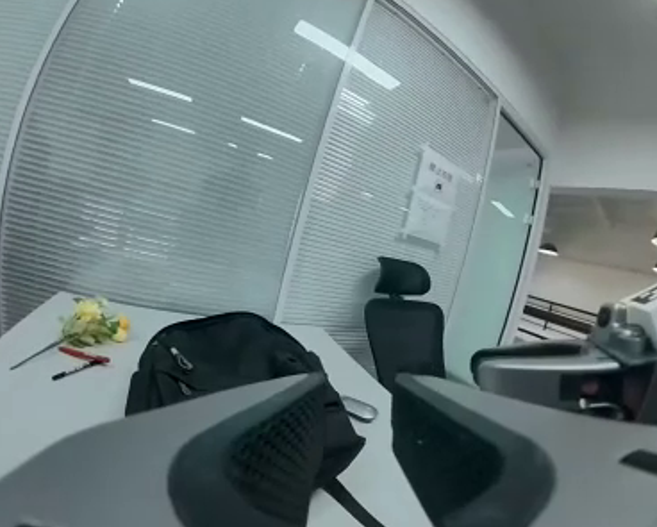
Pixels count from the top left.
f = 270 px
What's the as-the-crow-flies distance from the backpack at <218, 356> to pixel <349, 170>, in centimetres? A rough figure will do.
About 88cm.
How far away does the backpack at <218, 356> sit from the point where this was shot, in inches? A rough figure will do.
About 19in from the camera.
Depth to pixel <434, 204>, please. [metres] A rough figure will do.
It's roughly 1.34m from the lens.
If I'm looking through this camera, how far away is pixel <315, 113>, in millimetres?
About 979mm.
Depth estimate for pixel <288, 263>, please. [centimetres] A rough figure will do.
It's 106cm away.
